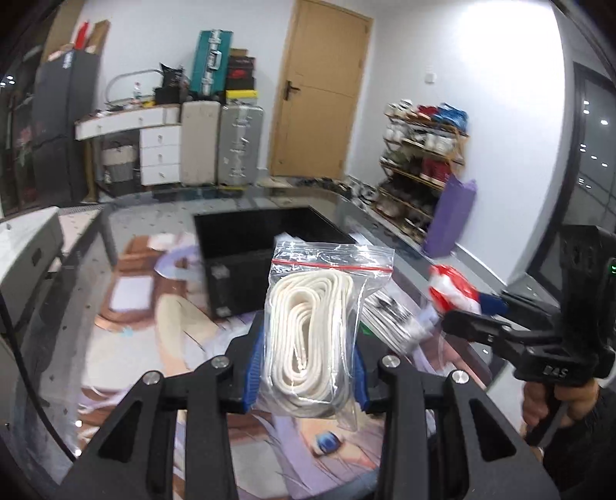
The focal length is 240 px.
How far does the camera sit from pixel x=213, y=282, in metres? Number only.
0.199
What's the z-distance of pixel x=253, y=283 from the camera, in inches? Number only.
8.7
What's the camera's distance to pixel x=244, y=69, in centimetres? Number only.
145.4
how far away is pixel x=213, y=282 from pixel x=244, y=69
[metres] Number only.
2.055
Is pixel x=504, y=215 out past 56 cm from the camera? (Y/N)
Y
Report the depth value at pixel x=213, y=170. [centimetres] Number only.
175.2
